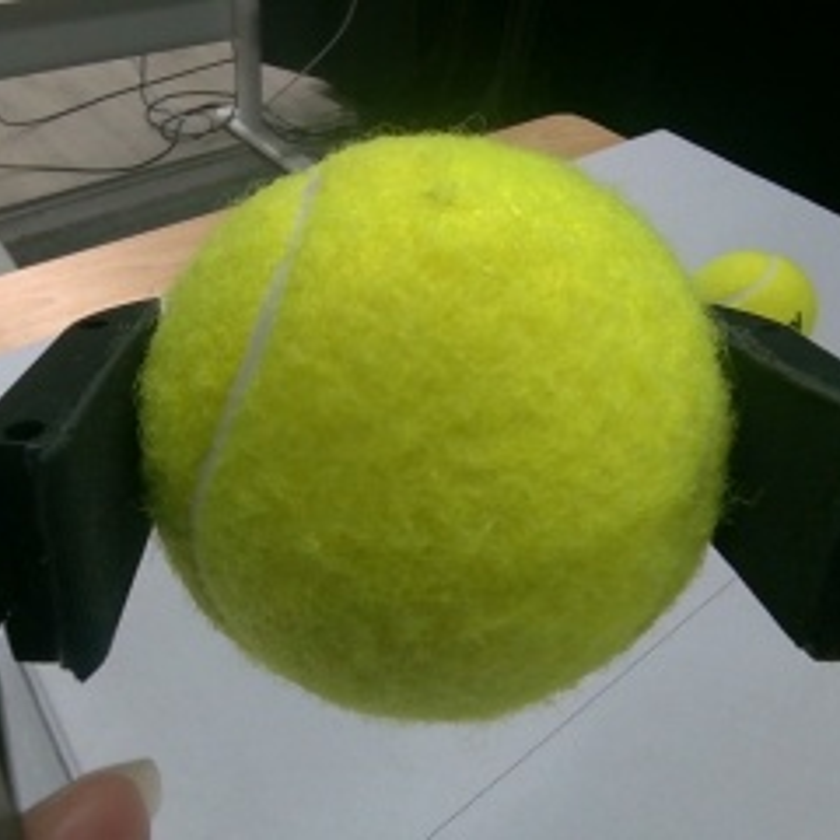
Operator: Jaw opening for the fuzzy yellow-green tennis ball @ (435, 407)? Give it in mm.
Robot: 70 millimeters.
Operator: distance from camera to the fuzzy yellow-green tennis ball @ (435, 407)? Give it in mm.
Robot: 77 millimeters.
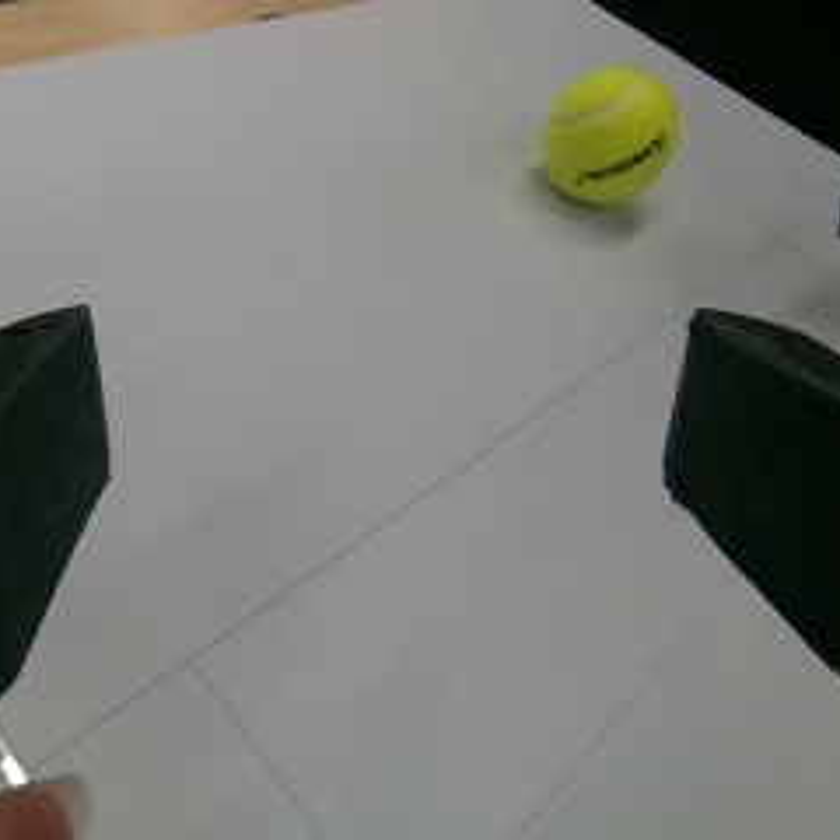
Operator: distance from camera to the fuzzy yellow-green tennis ball? Give it in mm.
Robot: 364 millimeters.
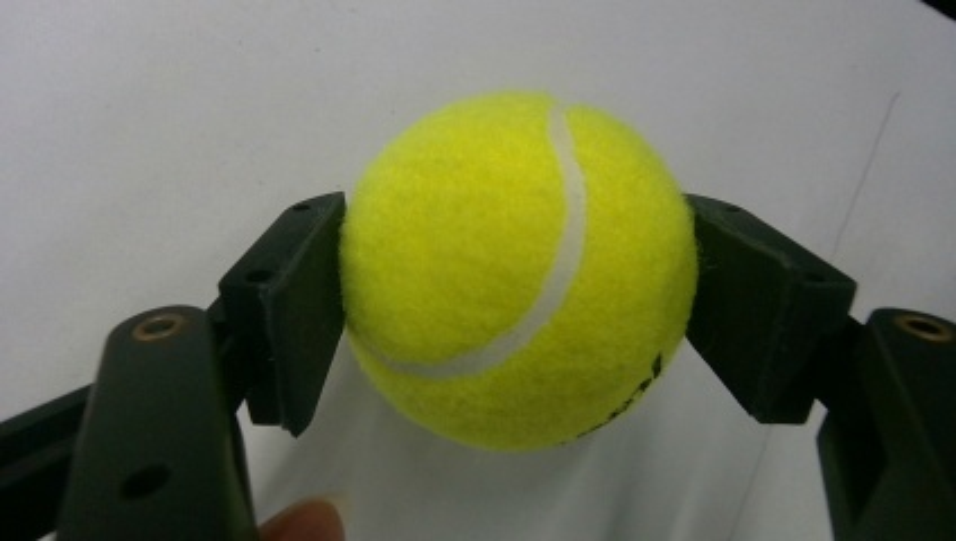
Operator: distance from camera to the tennis ball? Give it in mm.
Robot: 77 millimeters.
